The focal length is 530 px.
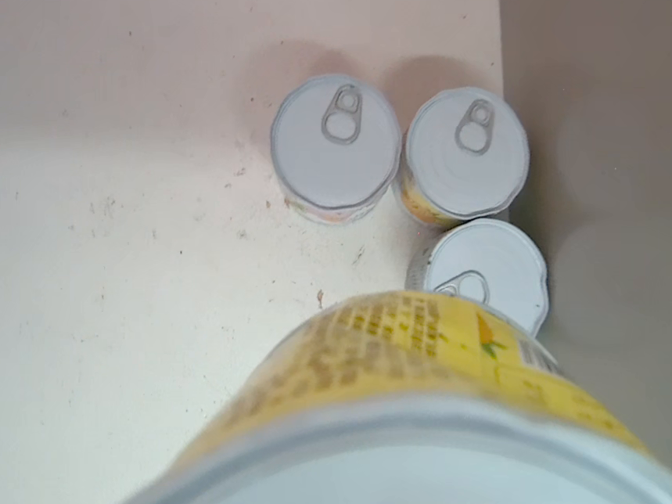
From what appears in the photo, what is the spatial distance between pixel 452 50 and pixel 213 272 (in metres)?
0.222

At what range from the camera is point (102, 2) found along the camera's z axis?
14.24 inches

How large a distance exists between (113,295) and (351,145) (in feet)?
0.566

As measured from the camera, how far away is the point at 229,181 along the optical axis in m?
0.355

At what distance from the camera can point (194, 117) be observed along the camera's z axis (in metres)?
0.358

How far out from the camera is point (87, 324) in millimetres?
344

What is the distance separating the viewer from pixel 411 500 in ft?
0.234

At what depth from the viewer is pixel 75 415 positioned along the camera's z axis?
340 millimetres

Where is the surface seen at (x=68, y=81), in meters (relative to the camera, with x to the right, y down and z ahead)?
(-0.170, -0.105, 0.357)

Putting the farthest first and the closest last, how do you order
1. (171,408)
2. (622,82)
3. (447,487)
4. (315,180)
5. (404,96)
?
1. (404,96)
2. (171,408)
3. (315,180)
4. (622,82)
5. (447,487)

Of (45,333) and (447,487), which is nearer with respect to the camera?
(447,487)

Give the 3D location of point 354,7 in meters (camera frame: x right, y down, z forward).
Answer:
(0.015, -0.165, 0.369)

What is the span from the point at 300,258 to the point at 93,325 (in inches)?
5.09

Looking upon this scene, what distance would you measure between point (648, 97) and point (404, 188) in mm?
152

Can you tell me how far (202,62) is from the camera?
0.361 m

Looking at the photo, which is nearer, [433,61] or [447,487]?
[447,487]

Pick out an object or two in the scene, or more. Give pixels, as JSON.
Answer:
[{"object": "yellow can", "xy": [417, 369]}]

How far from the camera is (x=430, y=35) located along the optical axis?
36.9cm
